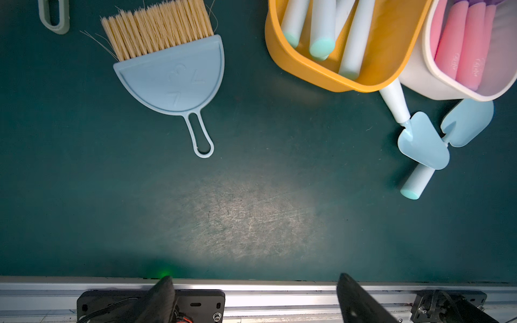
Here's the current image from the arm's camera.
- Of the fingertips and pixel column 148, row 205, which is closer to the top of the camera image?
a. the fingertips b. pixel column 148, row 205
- b.
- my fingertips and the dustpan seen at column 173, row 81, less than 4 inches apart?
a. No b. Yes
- a.
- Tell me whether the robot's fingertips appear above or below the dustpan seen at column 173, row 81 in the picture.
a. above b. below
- b.
